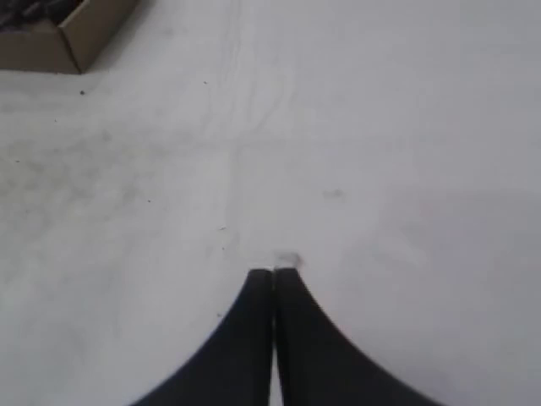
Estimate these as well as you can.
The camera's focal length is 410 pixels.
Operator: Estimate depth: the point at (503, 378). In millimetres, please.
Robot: 183 mm.
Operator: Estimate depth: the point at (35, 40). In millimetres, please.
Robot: 325 mm.
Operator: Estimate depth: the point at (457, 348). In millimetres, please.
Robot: 191 mm.
